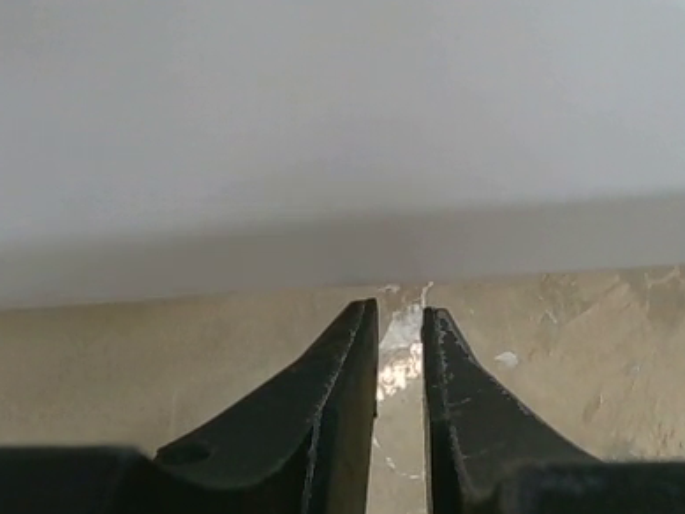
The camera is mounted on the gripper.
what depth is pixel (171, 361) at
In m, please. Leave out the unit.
0.232

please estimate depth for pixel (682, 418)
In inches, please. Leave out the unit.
12.2

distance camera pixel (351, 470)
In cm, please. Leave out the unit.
10.6

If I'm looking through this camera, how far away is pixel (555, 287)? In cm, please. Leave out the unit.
29.1

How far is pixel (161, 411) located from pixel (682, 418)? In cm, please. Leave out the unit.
23.3

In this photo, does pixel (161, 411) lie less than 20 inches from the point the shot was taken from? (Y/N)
Y

